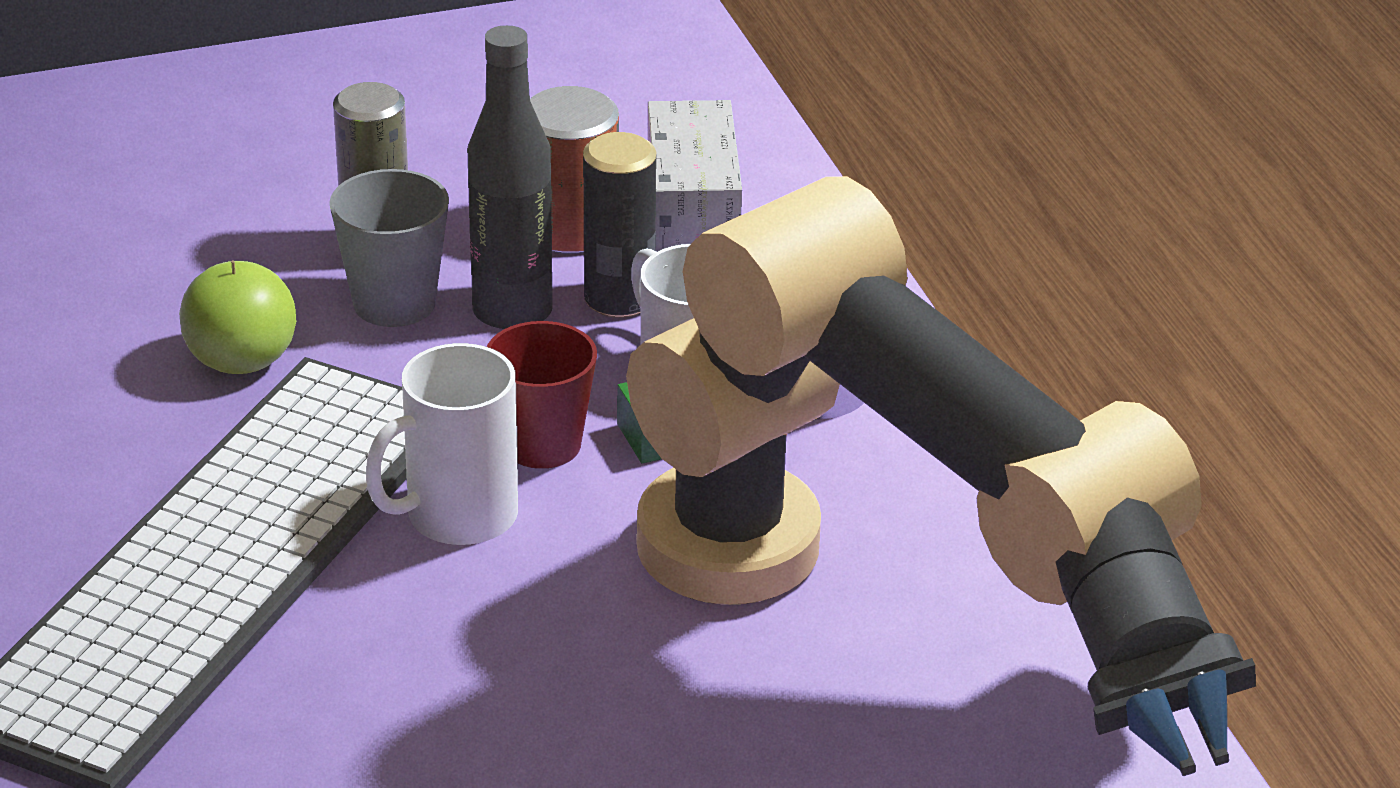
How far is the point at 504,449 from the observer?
2.02m

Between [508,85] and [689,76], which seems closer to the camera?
[508,85]

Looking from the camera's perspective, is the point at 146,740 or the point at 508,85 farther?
the point at 508,85

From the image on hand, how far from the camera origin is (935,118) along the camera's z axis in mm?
3760

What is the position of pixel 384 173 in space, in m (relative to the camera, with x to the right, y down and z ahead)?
(-0.233, -0.163, 2.248)

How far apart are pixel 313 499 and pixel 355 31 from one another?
66.3 centimetres

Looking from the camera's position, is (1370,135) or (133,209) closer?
(133,209)

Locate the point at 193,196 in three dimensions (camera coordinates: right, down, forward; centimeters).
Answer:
(-39.7, -15.5, 238.3)

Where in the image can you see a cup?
(548,388)

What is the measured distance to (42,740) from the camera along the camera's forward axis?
185.9cm

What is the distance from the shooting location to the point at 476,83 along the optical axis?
2.53 metres

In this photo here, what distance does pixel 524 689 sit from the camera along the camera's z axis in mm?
1929

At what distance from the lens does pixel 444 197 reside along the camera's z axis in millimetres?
2222

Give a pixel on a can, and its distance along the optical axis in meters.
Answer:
[616,218], 2.203 meters

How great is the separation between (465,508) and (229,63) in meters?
0.68

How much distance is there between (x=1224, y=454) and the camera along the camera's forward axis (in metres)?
3.22

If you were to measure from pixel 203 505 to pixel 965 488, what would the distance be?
0.52 metres

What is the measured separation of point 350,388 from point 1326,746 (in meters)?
1.15

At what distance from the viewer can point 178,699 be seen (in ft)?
6.22
